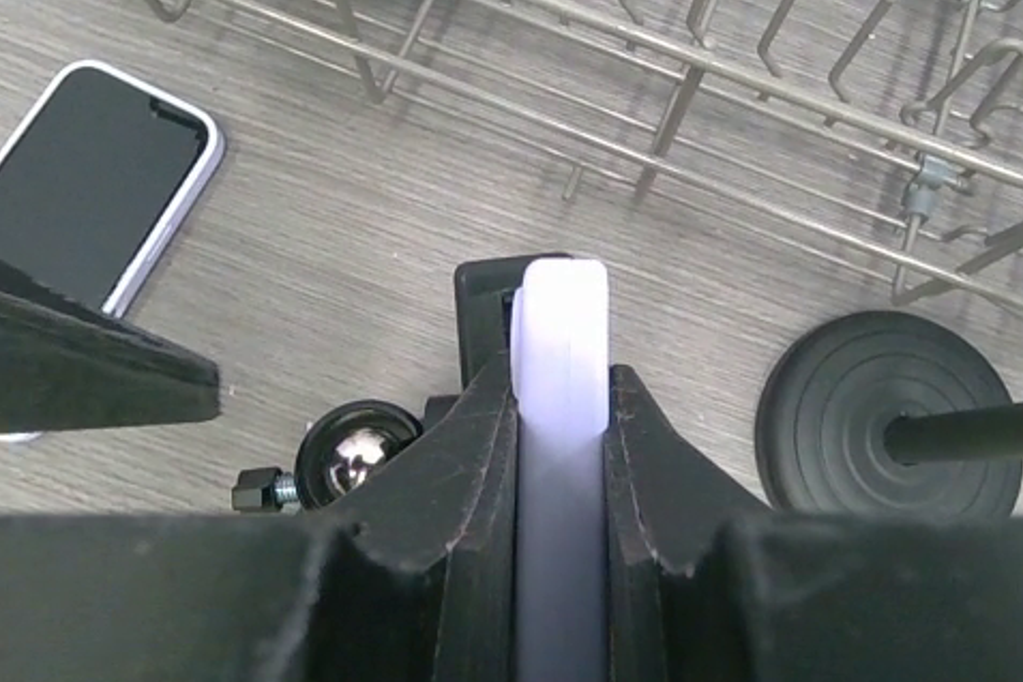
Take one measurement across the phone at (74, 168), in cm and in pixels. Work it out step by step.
Real span: about 7.9 cm
Endpoints: (17, 131), (174, 232)
Span in the image = sqrt((174 - 17)^2 + (232 - 131)^2) = 187 px
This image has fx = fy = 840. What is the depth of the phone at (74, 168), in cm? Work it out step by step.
Depth = focal length * real span / span in the image = 840 * 7.9 / 187 = 35.5 cm
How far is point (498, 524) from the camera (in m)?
0.084
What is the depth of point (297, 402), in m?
0.336
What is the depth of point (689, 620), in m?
0.046
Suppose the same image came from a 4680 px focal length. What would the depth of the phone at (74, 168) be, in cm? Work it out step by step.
Depth = focal length * real span / span in the image = 4680 * 7.9 / 187 = 197.7 cm
